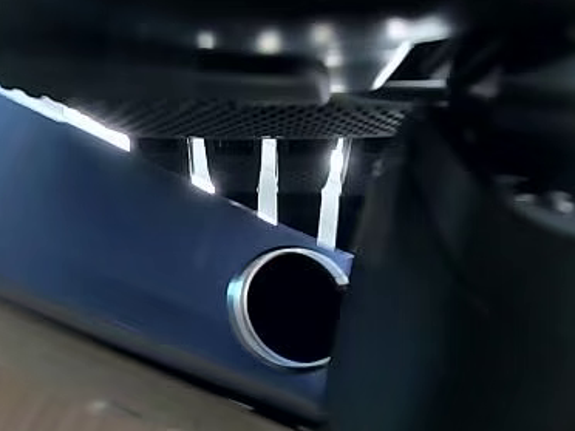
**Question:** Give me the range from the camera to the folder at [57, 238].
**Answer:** About 97 mm.

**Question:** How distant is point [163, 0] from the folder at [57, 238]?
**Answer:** About 64 mm.

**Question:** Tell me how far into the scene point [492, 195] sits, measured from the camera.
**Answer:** About 48 mm.

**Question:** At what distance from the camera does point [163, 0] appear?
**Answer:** About 52 mm.

